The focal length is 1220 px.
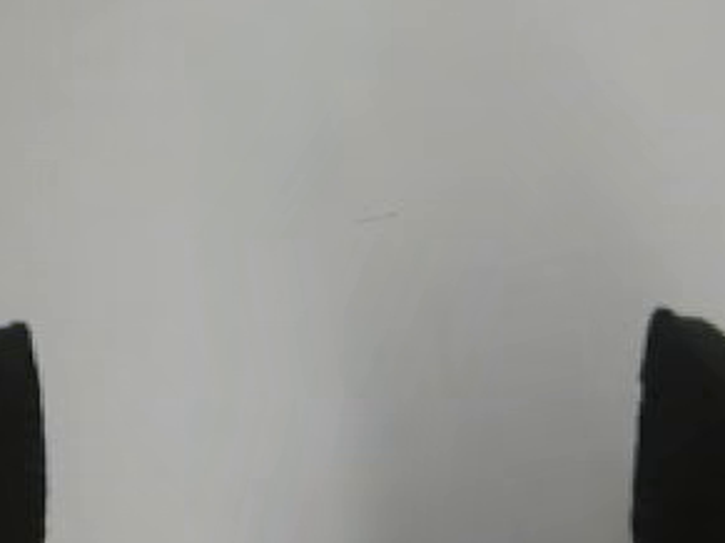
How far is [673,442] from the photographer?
11.1cm

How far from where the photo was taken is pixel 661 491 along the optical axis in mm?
115

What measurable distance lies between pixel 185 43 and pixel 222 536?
0.594 ft

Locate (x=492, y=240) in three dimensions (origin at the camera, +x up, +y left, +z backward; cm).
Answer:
(1.0, -4.0, -38.2)

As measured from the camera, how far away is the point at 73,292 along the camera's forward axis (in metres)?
0.392

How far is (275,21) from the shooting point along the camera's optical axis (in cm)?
43.6

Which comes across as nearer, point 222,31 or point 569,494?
point 569,494

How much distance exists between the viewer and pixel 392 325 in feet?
1.221

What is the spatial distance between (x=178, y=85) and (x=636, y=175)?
161 mm

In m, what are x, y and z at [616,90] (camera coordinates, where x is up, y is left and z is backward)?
(0.060, -0.084, -0.403)

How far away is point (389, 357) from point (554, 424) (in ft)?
0.170

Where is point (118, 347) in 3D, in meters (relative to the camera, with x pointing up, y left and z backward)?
(-0.023, 0.075, -0.380)

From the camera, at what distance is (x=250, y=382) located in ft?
1.212

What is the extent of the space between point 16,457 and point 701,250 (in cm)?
29.3

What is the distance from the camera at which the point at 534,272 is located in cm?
37.5

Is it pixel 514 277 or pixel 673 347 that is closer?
pixel 673 347

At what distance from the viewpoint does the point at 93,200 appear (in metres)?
0.408

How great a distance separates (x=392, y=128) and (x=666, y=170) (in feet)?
0.295

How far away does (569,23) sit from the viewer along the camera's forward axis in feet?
1.373

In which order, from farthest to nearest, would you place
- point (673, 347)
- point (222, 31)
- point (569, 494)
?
point (222, 31)
point (569, 494)
point (673, 347)

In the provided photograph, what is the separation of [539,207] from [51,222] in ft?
0.528

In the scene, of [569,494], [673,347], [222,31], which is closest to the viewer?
[673,347]
